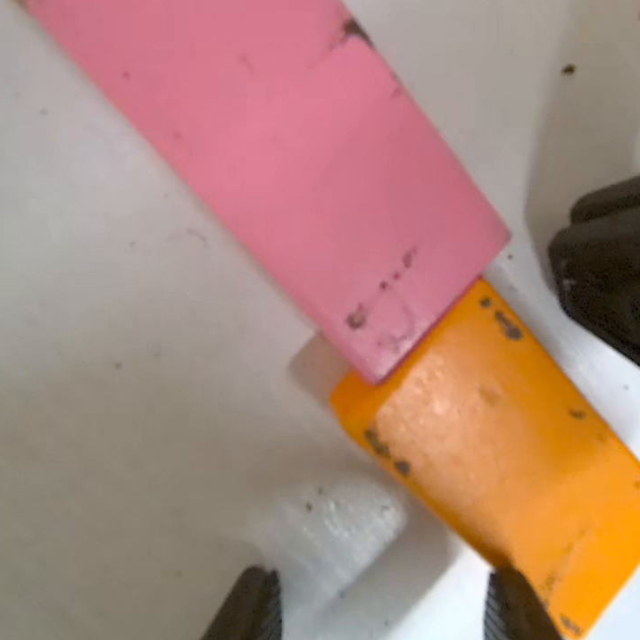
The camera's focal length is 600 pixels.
Quick one: is the orange block at pixel (481, 425) under 1 centimetre wide? (Y/N)
=> N
